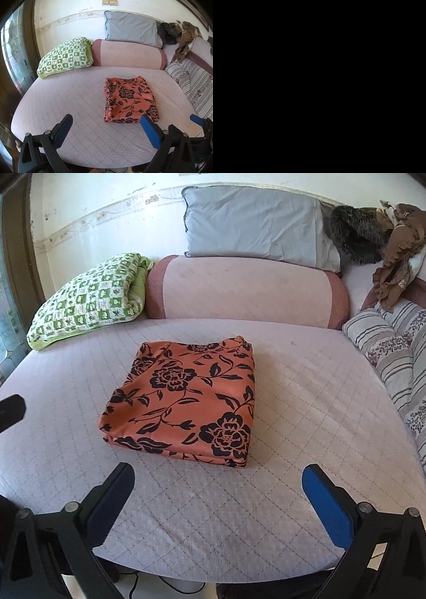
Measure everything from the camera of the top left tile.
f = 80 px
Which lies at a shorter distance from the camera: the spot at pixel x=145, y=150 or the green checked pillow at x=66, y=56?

It's the spot at pixel x=145, y=150.

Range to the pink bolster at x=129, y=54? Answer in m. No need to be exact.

It's 0.70 m away.

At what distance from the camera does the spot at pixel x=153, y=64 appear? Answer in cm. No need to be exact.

73 cm, roughly.

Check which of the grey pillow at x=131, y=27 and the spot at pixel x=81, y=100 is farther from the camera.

The grey pillow at x=131, y=27 sits farther back.

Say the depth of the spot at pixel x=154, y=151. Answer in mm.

200 mm from the camera.

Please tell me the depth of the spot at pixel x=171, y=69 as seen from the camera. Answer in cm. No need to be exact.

Looks like 64 cm.

